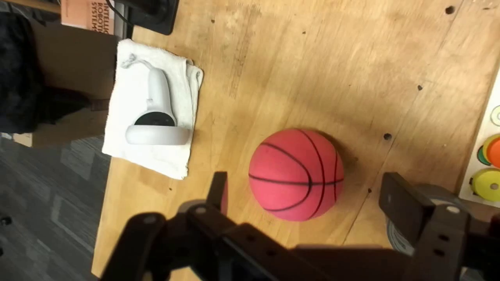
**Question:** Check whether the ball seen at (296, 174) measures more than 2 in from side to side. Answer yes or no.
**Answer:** yes

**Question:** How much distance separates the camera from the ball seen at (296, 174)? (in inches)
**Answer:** about 12.4 in

